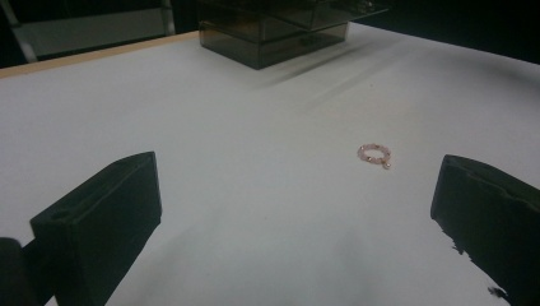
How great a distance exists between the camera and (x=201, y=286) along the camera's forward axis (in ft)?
0.478

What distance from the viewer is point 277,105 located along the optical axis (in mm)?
306

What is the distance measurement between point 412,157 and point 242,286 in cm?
18.3

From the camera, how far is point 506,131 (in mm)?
288

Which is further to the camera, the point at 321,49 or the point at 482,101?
the point at 321,49

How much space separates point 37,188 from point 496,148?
0.388 metres

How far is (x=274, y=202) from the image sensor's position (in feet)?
0.638

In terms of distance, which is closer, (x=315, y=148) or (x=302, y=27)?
(x=315, y=148)

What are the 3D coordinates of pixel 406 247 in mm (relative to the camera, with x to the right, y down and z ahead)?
(85, 59, 170)

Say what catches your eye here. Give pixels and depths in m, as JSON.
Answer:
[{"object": "box", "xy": [274, 32], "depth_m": 0.371}]

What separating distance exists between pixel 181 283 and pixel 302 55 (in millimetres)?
381

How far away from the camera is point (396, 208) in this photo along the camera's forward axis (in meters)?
0.196

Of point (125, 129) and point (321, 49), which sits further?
point (321, 49)

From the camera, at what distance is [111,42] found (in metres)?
1.558

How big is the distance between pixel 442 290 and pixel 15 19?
5.910ft

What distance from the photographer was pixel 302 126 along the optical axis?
0.274 m

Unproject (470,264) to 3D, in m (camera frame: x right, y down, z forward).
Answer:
(0.120, 0.066, 0.164)

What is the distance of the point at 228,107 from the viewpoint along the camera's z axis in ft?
0.969
